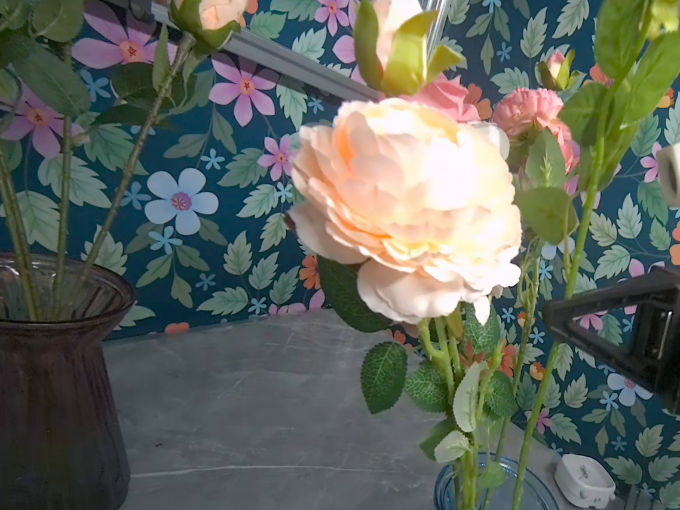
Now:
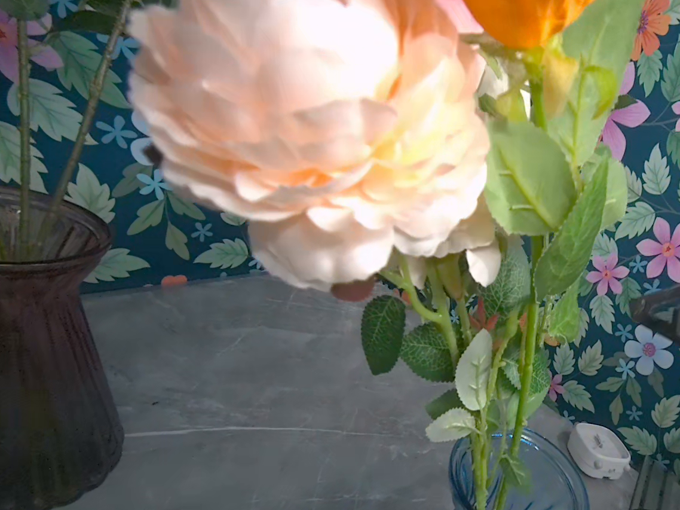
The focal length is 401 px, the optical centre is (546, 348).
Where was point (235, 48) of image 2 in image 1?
moved
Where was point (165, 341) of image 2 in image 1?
[168, 385]
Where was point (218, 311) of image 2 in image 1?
[218, 356]
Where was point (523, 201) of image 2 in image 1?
moved
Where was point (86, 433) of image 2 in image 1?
[97, 474]
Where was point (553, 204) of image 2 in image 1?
moved
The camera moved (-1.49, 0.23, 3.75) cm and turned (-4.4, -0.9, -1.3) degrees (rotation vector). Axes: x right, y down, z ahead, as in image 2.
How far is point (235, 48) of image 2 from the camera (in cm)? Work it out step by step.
Match in image 1: it moved, so can't triangulate
Depth ≈ 7.6 cm
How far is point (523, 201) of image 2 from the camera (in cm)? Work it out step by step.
Match in image 1: it moved, so can't triangulate
Depth ≈ 14.3 cm
